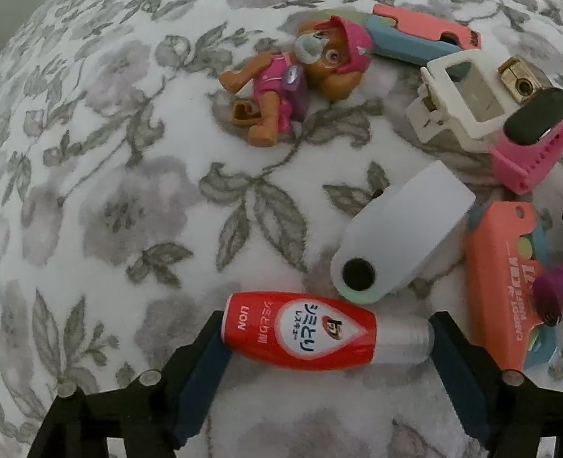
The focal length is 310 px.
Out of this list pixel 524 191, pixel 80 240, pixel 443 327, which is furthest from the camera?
pixel 80 240

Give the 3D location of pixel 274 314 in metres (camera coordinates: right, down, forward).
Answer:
(-0.003, 0.028, 0.101)

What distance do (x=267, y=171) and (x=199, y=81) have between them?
0.266 ft

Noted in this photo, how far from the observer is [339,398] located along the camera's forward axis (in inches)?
4.23

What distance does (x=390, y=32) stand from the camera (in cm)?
14.1

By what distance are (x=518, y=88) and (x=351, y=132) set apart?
0.281 feet

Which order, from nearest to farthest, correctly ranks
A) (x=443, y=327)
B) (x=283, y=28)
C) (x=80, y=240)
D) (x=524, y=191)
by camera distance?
(x=443, y=327), (x=524, y=191), (x=80, y=240), (x=283, y=28)

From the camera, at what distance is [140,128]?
0.16m

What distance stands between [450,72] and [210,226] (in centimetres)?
14.1

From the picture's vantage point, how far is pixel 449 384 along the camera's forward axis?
7.9 centimetres

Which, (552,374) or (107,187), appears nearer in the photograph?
(552,374)

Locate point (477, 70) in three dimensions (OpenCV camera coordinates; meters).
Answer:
(0.093, -0.080, 0.115)

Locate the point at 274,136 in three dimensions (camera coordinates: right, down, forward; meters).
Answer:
(-0.003, -0.039, 0.128)

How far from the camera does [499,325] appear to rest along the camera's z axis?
3.52 inches

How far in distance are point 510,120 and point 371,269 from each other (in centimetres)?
8.6

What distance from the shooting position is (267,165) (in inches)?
5.63

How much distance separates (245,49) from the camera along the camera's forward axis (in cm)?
17.3

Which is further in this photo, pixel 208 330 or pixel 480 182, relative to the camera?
pixel 480 182

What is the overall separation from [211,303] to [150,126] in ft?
0.35

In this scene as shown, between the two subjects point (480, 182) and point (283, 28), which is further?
point (283, 28)

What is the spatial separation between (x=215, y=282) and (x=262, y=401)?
53 millimetres

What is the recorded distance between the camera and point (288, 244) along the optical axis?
0.426 ft

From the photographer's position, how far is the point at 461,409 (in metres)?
0.07
